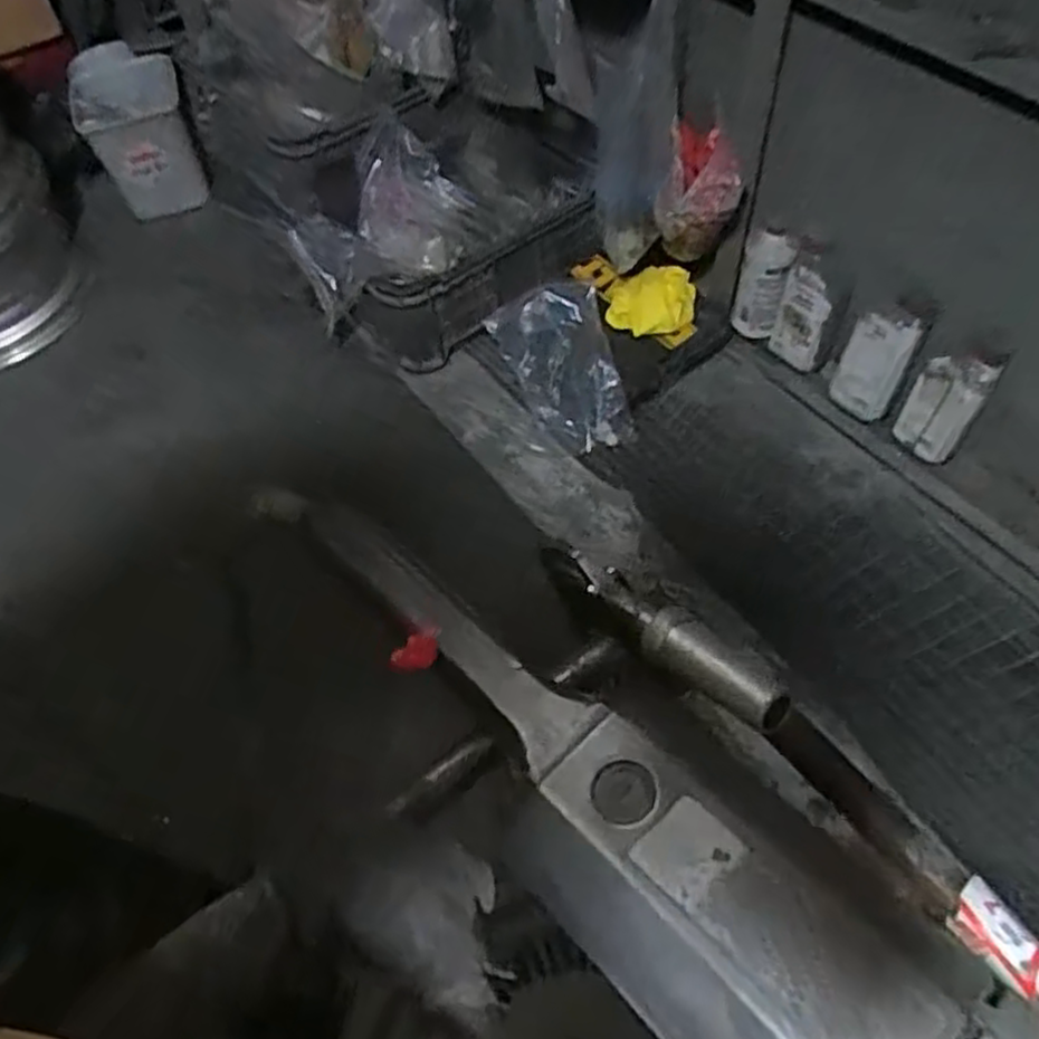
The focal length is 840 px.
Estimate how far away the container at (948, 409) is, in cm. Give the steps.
Endpoints: (974, 356), (914, 455)
Physical span ~ 17.4 cm
Span in the image = sqrt((974 - 914)**2 + (455 - 356)**2) = 116 px
Distance from the camera = focal length * physical span / span in the image = 840 * 17.4 / 116 = 126.0 cm
